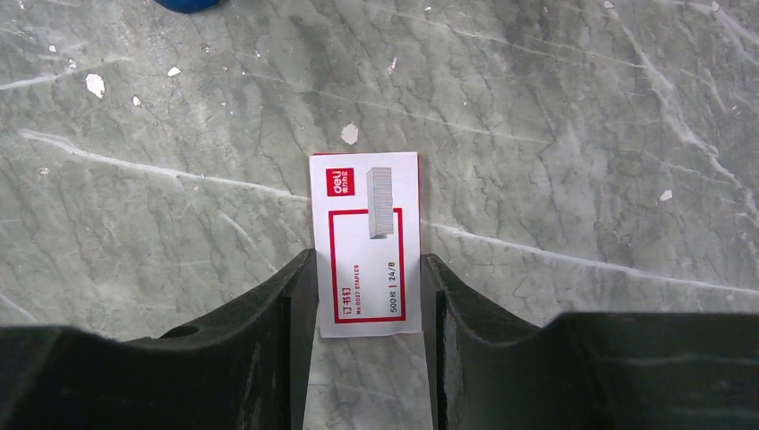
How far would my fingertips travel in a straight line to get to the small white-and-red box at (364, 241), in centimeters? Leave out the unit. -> 1.1
